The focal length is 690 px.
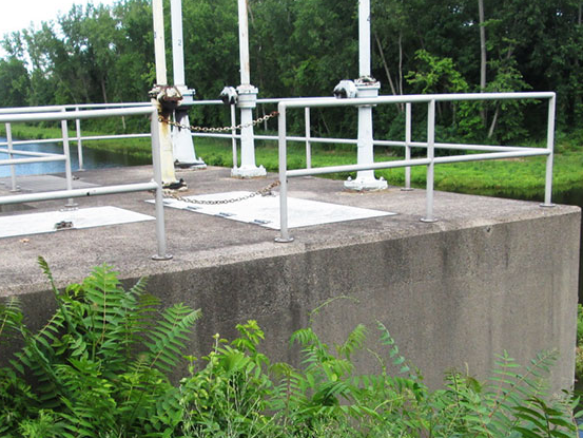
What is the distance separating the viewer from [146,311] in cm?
384

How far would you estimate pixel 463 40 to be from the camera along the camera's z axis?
33183 millimetres

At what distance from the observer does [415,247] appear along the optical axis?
207 inches

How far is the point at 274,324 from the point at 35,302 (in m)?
1.54

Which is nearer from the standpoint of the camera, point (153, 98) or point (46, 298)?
point (46, 298)

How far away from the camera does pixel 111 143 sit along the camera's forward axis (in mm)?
49605

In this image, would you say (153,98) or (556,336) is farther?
(153,98)

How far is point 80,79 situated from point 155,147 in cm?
6680

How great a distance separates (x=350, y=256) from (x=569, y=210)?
250 cm

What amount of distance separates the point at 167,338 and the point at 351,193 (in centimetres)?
447

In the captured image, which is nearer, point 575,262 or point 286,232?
point 286,232

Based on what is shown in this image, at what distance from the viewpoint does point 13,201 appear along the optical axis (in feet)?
12.7

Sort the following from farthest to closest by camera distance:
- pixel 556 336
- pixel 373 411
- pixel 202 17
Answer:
pixel 202 17 > pixel 556 336 > pixel 373 411

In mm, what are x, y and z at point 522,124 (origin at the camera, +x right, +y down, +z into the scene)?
(10855, -4477, 32828)

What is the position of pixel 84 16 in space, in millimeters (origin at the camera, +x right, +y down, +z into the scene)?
(-19795, -19382, 65313)

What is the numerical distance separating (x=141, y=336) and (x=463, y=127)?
29.3 meters

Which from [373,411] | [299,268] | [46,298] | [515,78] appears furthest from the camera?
[515,78]

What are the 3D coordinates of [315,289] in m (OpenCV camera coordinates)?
(0.17, 0.49, 4.83)

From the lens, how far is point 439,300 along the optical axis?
17.7 ft

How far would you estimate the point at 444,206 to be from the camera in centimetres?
662

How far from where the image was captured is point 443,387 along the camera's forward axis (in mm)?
5273

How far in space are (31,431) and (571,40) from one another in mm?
31446

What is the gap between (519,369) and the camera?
5.78 meters
